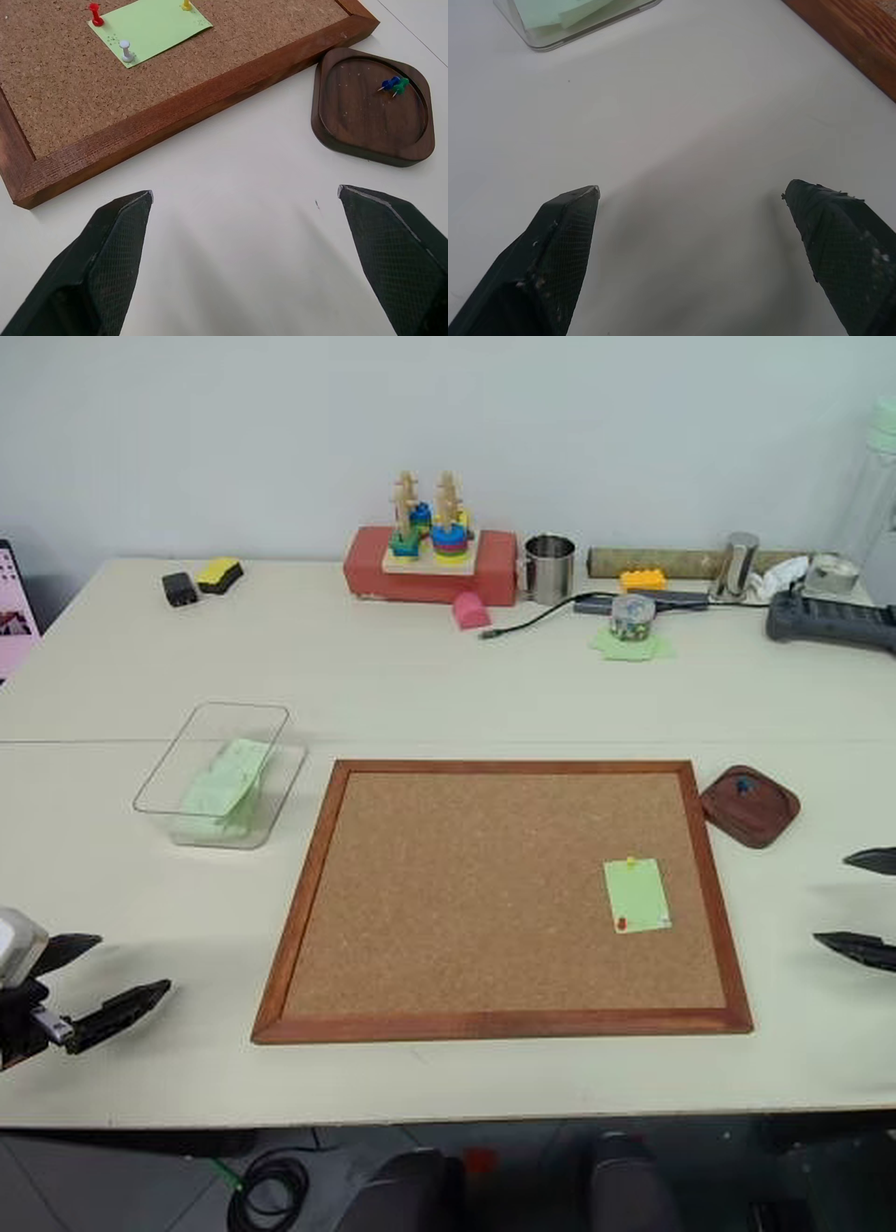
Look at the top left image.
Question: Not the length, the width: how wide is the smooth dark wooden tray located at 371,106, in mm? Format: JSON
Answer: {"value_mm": 91}

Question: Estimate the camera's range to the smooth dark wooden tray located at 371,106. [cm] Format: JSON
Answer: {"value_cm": 20.1}

